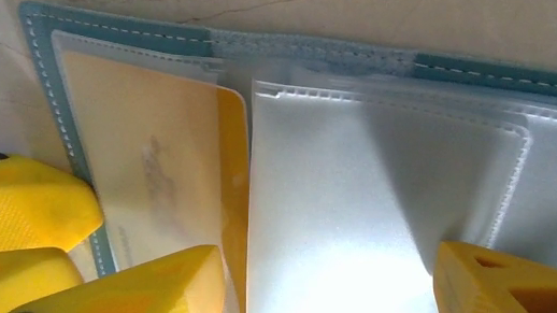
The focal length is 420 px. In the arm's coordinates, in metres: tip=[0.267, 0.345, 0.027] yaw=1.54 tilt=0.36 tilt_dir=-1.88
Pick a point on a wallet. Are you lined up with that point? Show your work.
Wallet: pixel (324, 159)
Spot straight below the gripper: (335, 251)
Gap right in the picture ≈ -0.003 m
Gap up in the picture ≈ 0.024 m
Picture right, in the arm's axes = (cos(yaw), sin(yaw)) = (cos(1.54), sin(1.54)) = (0.031, 1.000)
Picture up, in the arm's axes = (-sin(yaw), cos(yaw)) = (-1.000, 0.031)
Move = gap right × picture right + gap up × picture up = -0.003 × (0.031, 1.000) + 0.024 × (-1.000, 0.031) = (-0.024, -0.002) m
Goal = tip + move = (0.267, 0.345) + (-0.024, -0.002) = (0.243, 0.343) m
Length of the move = √((-0.024)² + (-0.002)²) = 0.024 m
Lined up (within 0.02 m)? 0.024 ≥ 0.02, so no
